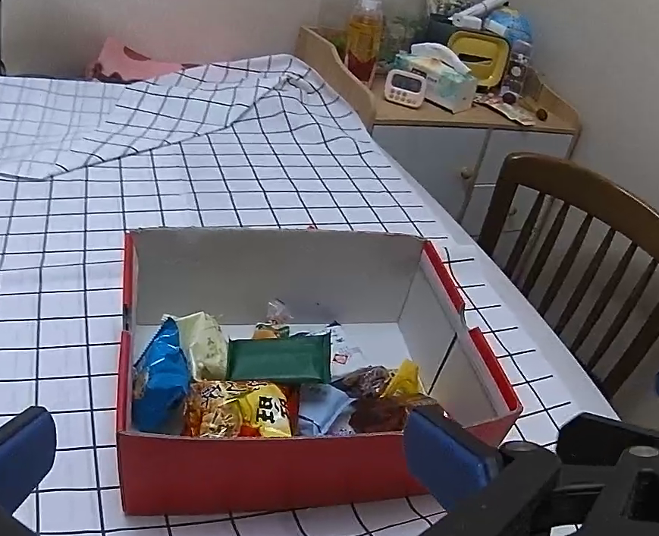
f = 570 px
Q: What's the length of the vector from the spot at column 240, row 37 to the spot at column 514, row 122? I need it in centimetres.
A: It comes to 61.1 centimeters.
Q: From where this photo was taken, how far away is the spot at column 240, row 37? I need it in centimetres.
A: About 112.5 centimeters from the camera.
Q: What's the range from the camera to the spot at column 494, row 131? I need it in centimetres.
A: Looks like 113.1 centimeters.
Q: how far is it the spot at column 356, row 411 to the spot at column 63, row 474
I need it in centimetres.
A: 24.4 centimeters or so.
